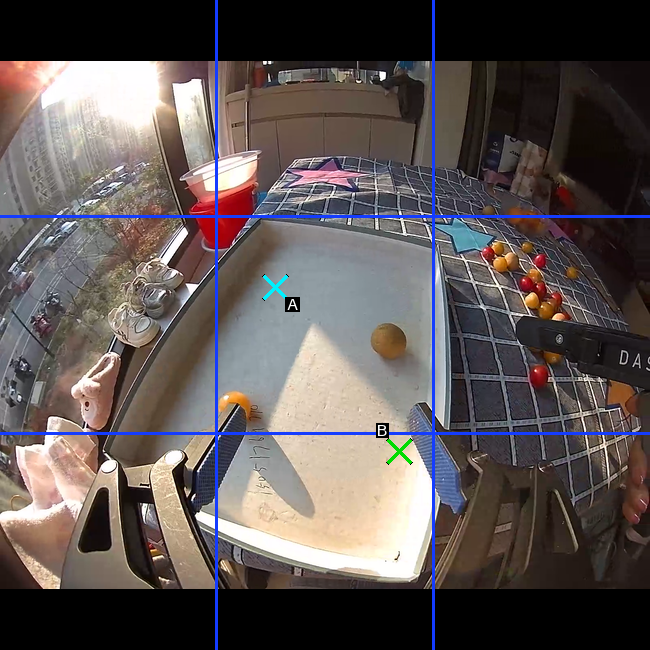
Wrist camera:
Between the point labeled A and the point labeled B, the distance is 0.184 metres.
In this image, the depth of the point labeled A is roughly 0.241 metres.
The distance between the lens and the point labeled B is 0.150 metres.
